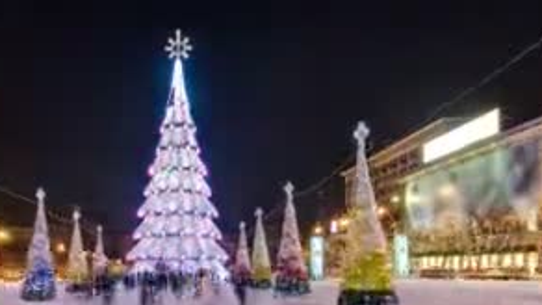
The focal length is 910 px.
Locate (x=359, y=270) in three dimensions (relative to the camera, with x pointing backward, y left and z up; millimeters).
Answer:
(-26129, -2502, -3376)

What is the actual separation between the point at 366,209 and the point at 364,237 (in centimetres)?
78

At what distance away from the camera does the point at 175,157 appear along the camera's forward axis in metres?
52.4

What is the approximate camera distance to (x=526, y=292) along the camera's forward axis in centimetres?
4079

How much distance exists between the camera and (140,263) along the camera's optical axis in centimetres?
5176

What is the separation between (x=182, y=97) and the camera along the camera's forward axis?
177ft

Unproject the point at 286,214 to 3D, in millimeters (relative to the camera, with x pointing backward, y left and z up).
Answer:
(-44632, -754, -3057)

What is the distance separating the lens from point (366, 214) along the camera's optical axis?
2553 cm

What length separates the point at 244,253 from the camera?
60138 millimetres

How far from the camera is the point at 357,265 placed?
26006 millimetres

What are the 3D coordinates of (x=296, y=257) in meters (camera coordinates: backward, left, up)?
(-43.73, -1.19, -5.05)

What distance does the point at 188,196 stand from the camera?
170ft

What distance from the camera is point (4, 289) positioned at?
59.0 meters
